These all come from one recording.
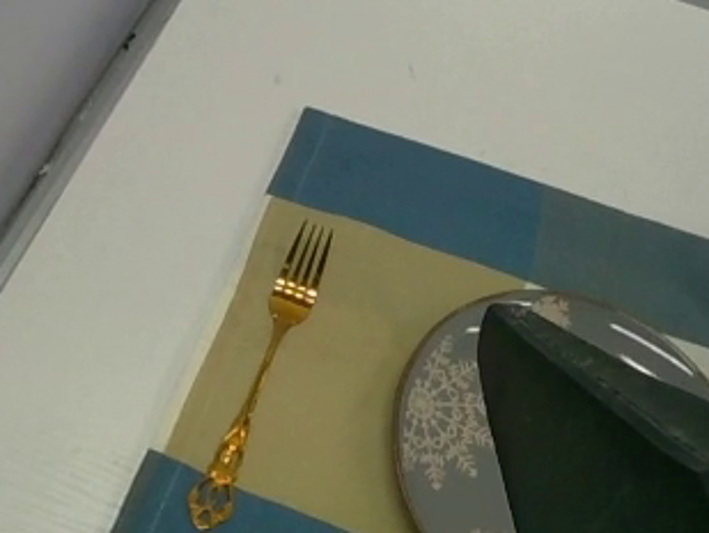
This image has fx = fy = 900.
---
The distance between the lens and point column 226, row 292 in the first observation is 56.9 cm.
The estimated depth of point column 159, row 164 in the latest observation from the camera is 61.1 cm.
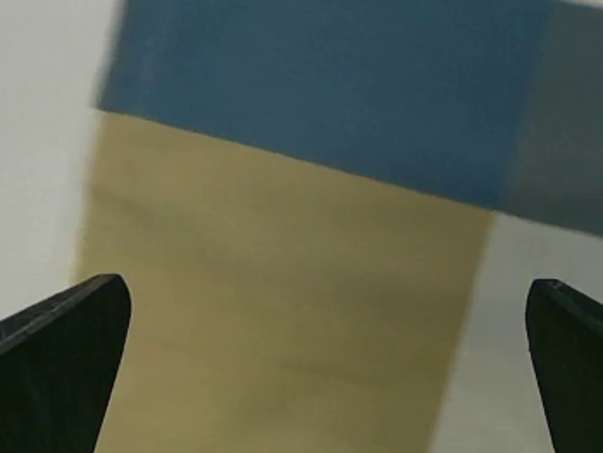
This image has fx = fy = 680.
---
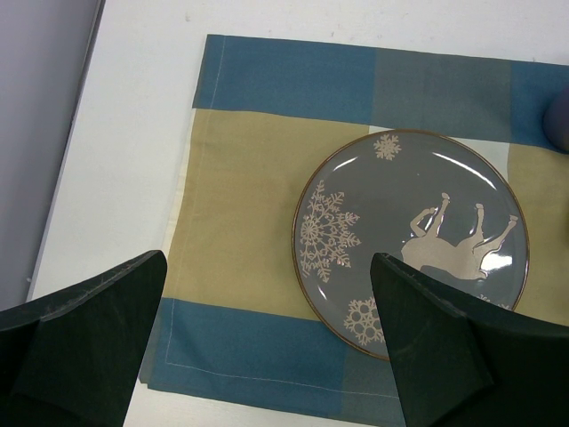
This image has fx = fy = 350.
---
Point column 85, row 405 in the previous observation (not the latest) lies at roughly 13.2 cm from the camera.
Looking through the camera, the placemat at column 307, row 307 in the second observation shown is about 29.8 cm away.
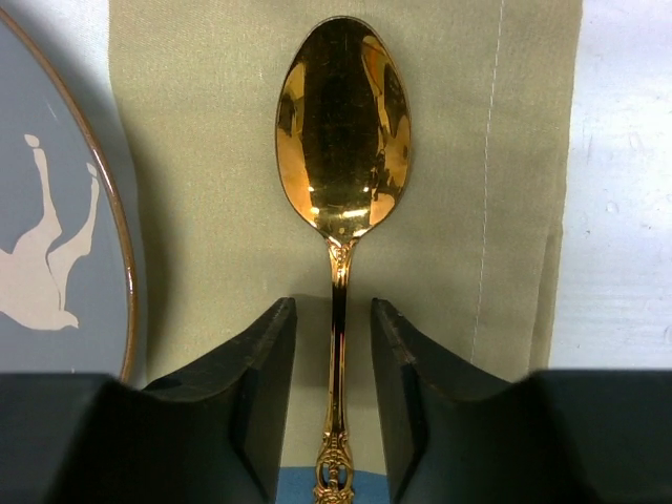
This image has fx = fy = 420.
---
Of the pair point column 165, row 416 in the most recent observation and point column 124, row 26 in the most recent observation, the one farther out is point column 124, row 26 in the most recent observation.
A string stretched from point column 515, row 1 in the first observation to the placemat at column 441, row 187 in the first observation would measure 22.4 cm.
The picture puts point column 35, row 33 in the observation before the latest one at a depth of 35.4 cm.
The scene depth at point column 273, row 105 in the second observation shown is 29.5 cm.
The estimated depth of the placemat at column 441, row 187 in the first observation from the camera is 64.0 cm.
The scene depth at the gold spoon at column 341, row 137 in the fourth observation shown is 12.3 cm.
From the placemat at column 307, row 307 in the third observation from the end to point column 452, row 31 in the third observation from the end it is 13.3 cm.
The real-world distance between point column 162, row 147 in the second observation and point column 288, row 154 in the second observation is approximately 5.9 cm.
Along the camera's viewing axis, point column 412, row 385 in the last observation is 7.4 cm out.
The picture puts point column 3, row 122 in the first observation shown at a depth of 55.1 cm.
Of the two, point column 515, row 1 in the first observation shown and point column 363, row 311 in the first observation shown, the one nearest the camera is point column 363, row 311 in the first observation shown.
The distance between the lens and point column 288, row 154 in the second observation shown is 29.5 cm.
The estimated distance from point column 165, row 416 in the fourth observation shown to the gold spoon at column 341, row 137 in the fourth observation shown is 9.6 cm.
